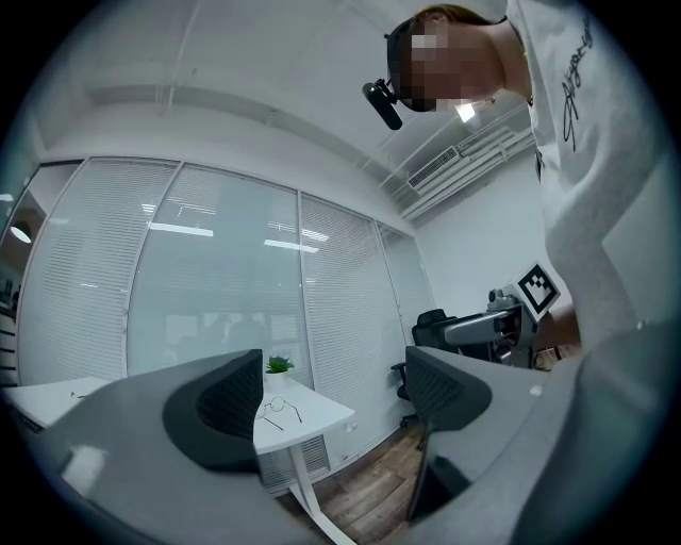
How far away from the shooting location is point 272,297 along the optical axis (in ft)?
3.218

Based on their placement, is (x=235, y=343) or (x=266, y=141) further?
(x=266, y=141)

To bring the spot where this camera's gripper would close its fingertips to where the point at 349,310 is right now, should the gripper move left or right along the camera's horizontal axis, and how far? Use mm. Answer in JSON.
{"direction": "right", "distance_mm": 73}

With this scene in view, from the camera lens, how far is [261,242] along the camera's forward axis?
1058mm

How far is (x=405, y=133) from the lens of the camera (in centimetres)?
182.6

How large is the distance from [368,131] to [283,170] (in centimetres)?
140.0

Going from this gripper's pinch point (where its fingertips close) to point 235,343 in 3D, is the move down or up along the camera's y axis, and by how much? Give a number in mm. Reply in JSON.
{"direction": "down", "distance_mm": 340}

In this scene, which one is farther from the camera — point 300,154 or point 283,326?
point 300,154

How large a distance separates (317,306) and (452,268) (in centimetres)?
226.4

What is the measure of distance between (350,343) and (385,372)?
486mm

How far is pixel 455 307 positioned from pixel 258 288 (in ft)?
8.549

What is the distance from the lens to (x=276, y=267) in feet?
3.494

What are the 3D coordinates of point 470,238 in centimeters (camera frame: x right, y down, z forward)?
(204.9, -52.5, 207.2)

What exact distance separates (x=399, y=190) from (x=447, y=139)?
1.212 m

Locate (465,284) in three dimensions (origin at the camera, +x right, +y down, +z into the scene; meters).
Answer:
(1.903, 0.186, 2.061)

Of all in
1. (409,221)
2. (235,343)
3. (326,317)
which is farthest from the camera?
(409,221)

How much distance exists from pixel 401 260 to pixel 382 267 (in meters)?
0.501

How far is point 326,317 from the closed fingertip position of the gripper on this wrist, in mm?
1079

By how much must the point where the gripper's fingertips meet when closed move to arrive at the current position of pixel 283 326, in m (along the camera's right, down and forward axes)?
(-0.362, 0.287, 0.844)

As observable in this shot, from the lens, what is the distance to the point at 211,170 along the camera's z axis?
3.183ft

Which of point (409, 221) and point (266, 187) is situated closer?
point (266, 187)

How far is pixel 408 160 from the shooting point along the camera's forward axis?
2.009 meters

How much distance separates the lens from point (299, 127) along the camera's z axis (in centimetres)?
171.8

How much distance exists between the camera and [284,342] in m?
0.920

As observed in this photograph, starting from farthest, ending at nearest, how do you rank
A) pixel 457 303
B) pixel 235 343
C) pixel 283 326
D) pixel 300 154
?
pixel 457 303 → pixel 300 154 → pixel 283 326 → pixel 235 343

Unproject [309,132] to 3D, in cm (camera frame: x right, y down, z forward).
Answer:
(-43.0, -197.6, 181.7)

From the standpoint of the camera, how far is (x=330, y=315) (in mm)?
1177
